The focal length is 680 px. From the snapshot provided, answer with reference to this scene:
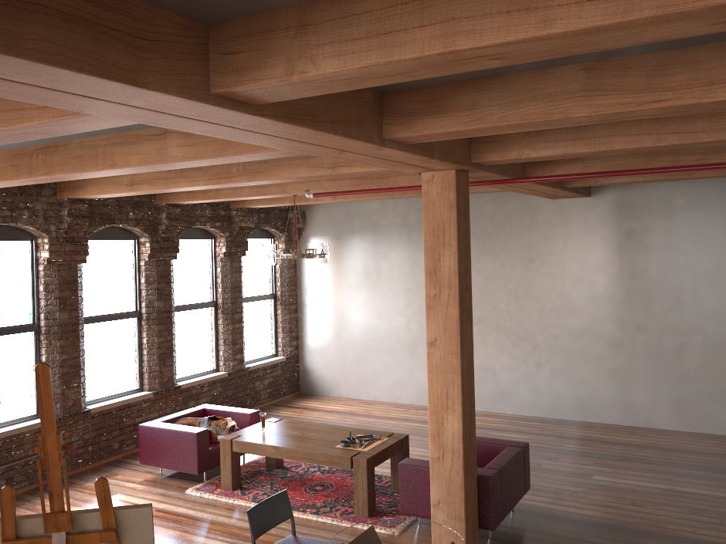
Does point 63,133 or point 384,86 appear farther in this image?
point 384,86

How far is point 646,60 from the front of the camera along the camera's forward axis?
3.24 meters

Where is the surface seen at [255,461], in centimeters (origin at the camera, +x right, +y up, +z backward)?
(-126, -221, -807)

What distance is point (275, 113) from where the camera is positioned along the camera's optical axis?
3053mm

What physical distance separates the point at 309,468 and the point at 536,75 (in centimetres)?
555

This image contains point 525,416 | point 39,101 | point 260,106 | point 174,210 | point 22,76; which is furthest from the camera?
point 525,416

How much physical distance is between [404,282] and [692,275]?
4.09 metres

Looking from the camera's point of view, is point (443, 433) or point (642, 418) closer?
point (443, 433)

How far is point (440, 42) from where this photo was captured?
2.19 metres

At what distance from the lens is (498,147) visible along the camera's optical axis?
16.8 feet

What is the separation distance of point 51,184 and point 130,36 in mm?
5855

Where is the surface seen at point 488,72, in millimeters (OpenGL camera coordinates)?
(652, 1038, -3515)

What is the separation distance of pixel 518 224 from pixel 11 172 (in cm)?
663

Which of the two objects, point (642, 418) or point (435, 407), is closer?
point (435, 407)

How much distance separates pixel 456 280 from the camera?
534 cm

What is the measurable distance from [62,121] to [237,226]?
6986mm

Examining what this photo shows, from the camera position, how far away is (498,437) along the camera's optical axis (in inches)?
349

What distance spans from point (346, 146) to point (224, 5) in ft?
5.19

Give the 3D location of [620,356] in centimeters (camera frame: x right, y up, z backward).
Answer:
(346, -114, -923)

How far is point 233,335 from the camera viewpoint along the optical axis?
1031 cm

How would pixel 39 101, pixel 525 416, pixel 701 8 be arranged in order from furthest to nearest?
pixel 525 416, pixel 39 101, pixel 701 8

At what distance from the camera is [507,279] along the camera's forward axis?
32.6 feet

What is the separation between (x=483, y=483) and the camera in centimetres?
567
